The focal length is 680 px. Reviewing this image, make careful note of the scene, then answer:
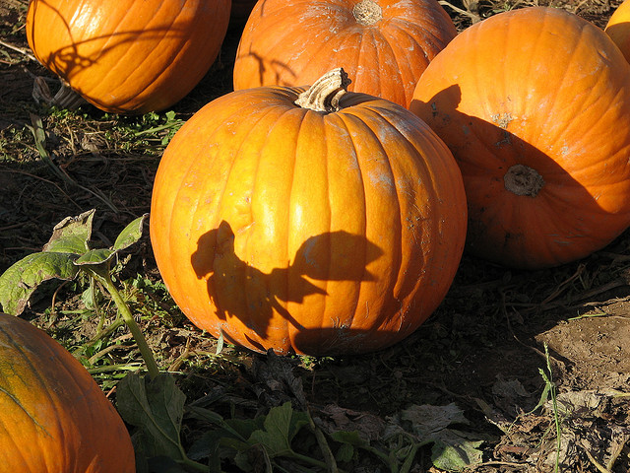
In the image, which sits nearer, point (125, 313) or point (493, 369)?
point (125, 313)

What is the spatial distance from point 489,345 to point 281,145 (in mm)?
1264

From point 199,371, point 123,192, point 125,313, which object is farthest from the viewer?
point 123,192

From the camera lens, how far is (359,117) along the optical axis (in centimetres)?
271

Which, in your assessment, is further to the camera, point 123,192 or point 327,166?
point 123,192

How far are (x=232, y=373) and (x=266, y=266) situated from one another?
510 mm

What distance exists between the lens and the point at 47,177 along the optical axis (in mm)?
3951

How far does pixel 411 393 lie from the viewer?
2.67 meters

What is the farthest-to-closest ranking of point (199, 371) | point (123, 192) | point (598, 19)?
point (598, 19)
point (123, 192)
point (199, 371)

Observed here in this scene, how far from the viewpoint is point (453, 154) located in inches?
127

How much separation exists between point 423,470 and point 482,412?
42cm

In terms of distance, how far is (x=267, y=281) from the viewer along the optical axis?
2504mm

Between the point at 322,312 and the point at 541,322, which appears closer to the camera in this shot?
the point at 322,312

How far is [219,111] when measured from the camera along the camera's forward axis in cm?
277

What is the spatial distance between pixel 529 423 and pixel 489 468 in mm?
247

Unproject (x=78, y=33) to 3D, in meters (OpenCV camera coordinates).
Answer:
(-1.41, -1.20, 4.05)

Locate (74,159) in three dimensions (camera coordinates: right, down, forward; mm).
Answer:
(-1441, -463, 4090)

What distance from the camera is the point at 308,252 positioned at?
246 centimetres

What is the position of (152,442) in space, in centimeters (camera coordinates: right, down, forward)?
(-51, 64, 212)

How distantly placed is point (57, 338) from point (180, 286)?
25.8 inches

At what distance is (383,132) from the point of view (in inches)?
104

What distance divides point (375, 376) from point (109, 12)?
2688 millimetres

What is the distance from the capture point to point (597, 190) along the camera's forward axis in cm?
305
